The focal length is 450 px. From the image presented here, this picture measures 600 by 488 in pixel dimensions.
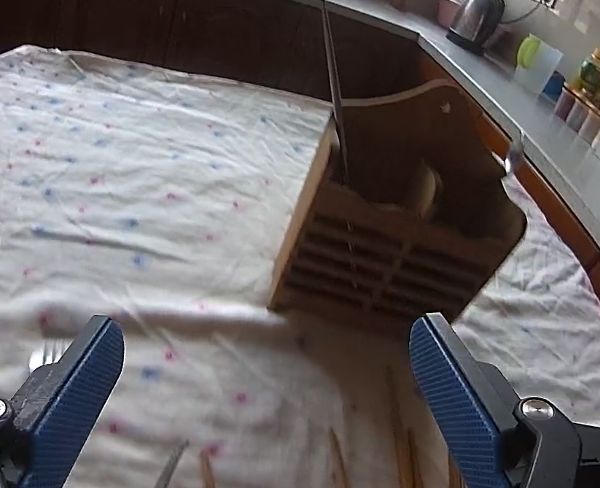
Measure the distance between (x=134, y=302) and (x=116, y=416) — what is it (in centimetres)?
8.5

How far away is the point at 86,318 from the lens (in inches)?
10.50

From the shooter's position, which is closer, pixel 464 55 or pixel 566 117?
pixel 566 117

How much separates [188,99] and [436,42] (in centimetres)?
96.8

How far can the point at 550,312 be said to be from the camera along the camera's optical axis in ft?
1.48

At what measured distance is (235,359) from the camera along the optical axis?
0.29 m

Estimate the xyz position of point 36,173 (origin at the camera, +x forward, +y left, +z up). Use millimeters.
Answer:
(342, 230, 58)

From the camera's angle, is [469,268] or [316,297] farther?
[316,297]

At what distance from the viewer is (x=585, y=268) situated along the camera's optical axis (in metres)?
0.61

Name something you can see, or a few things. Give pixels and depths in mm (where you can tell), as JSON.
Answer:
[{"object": "wooden holder", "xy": [394, 226], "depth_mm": 278}, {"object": "thin metal stick", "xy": [334, 87]}, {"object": "bench", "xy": [8, 190], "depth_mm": 317}]

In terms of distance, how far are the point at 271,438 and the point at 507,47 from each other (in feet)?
5.89

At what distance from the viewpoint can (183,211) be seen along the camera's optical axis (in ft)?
1.23

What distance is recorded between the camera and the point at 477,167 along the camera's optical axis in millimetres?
311

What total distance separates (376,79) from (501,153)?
1.912 ft

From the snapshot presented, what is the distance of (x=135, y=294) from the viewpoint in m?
0.30

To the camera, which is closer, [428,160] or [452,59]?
[428,160]

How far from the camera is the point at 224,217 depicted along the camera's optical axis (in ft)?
1.27

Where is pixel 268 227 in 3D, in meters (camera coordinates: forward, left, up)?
(0.401, 0.028, 0.015)
